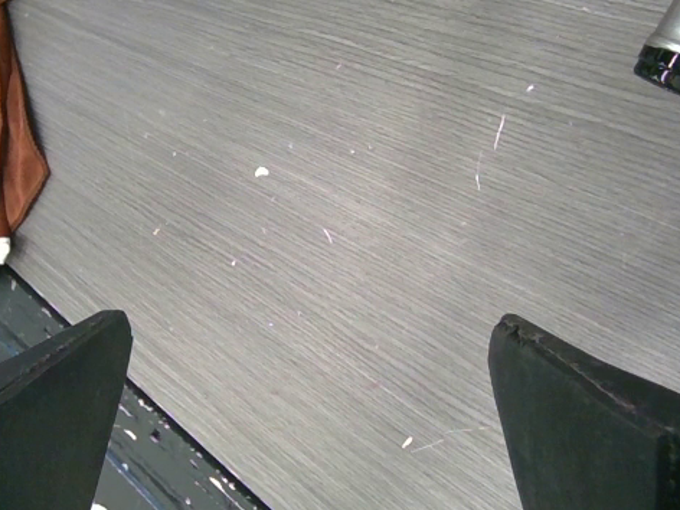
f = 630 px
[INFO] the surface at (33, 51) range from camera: 536 mm.
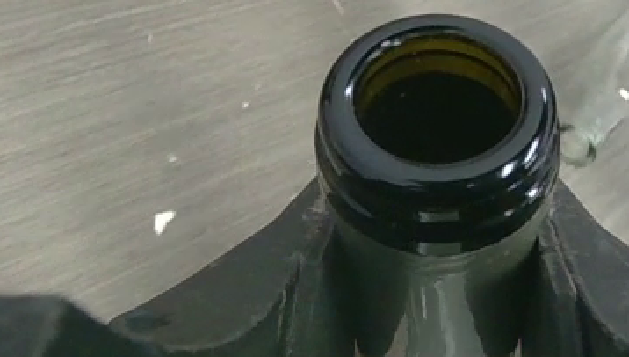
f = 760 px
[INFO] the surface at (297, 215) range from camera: 119 mm.
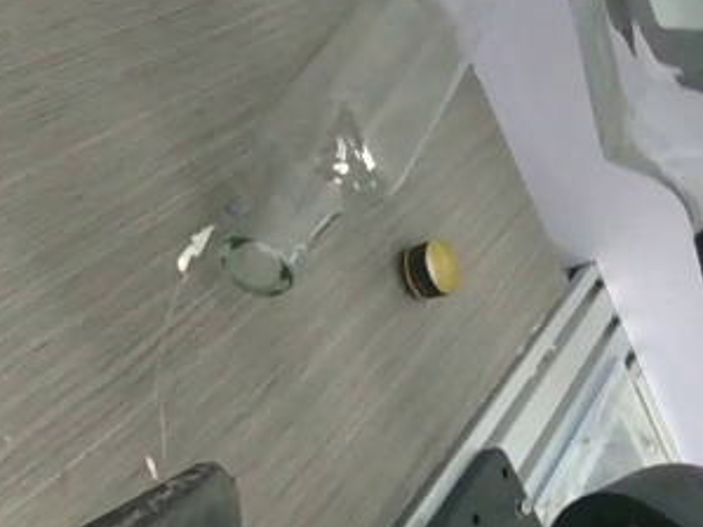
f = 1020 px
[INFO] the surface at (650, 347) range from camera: 701 mm.
